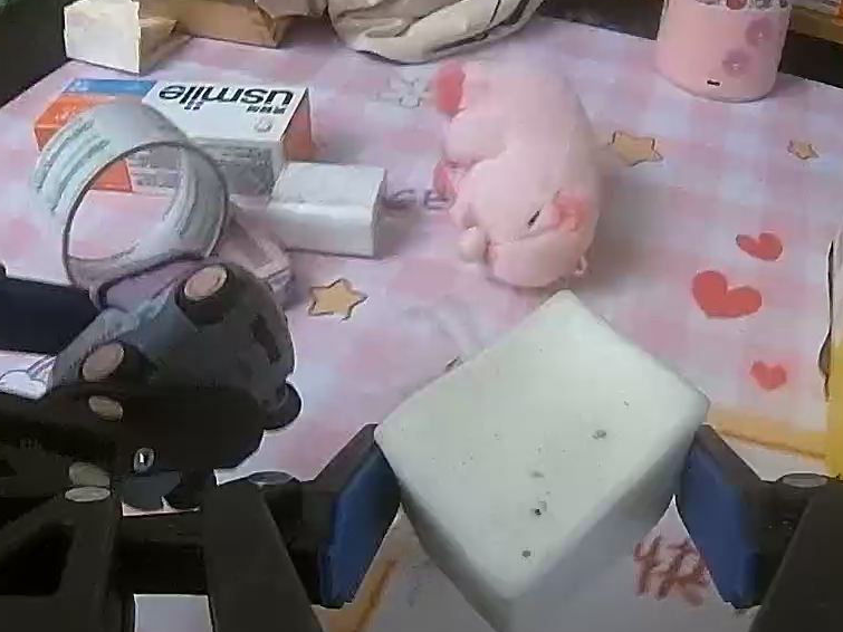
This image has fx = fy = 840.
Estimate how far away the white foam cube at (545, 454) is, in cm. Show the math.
Actual size ≈ 4.2 cm
Endpoints: (461, 361), (629, 547)
Apparent size = √((629 - 461)² + (547 - 361)²) = 251 px
Distance = focal length × actual size / apparent size = 840 × 4.2 / 251 = 14.1 cm
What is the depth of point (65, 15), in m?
0.503
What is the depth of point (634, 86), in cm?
53.8
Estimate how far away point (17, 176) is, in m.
0.409
